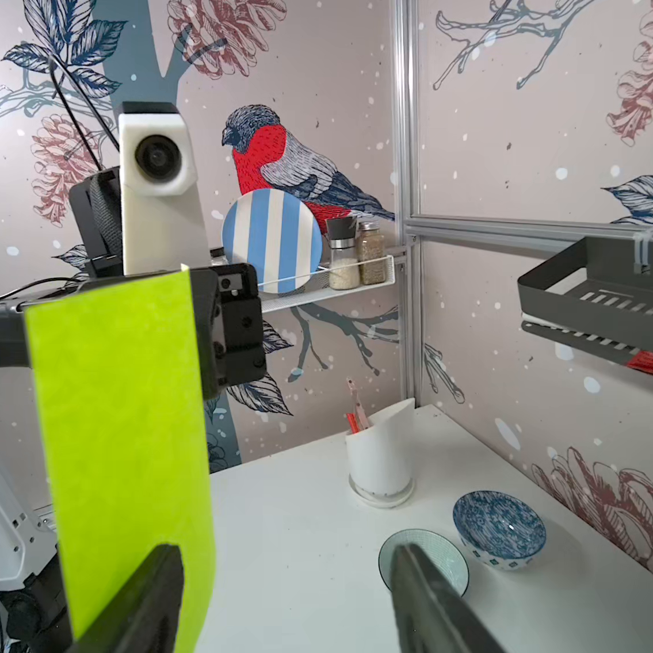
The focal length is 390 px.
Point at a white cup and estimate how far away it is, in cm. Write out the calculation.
Pixel: (380, 461)
Edges: (347, 453), (410, 453)
Apparent size = 410 - 347 = 63 px
Physical size: about 10.5 cm
Depth = focal length * physical size / apparent size = 390 * 10.5 / 63 = 65.0 cm
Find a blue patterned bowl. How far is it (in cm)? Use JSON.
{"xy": [502, 530], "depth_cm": 59.3}
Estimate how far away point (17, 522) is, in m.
0.462
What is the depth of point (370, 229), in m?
0.769
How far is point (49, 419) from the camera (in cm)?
6.8
